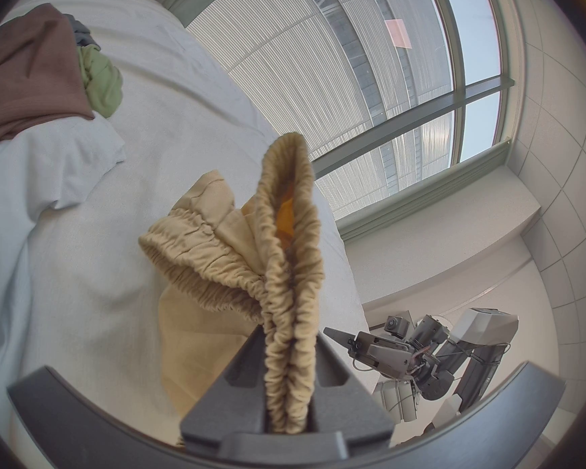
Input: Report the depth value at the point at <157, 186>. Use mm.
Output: 181 mm or so.
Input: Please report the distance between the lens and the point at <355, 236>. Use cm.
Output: 206.0 cm from the camera.
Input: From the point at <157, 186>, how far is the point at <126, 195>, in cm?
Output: That's roughly 4.6 cm.
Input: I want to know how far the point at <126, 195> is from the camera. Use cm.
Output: Roughly 14.1 cm from the viewpoint.
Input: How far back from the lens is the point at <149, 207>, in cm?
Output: 16.3 cm, roughly.
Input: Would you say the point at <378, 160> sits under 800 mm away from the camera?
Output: no
